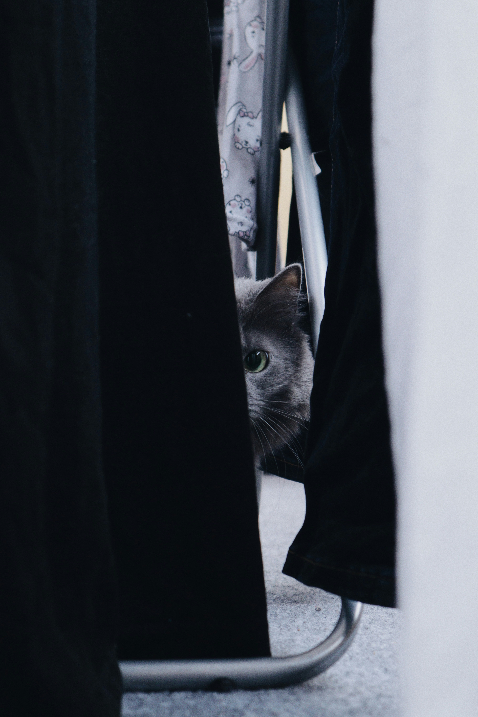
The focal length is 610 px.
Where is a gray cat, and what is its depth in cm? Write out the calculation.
Pixel: (274, 358)
Endpoints: (271, 278), (279, 449)
Span in pixels = sqrt((279 - 271)^2 + (449 - 278)^2) = 171 px
Physical span ≈ 15.6 cm
Distance from the camera = focal length * physical span / span in pixels = 610 * 15.6 / 171 = 55.6 cm
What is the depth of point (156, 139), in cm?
32.6
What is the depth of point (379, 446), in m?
0.31
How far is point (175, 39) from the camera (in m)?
0.33
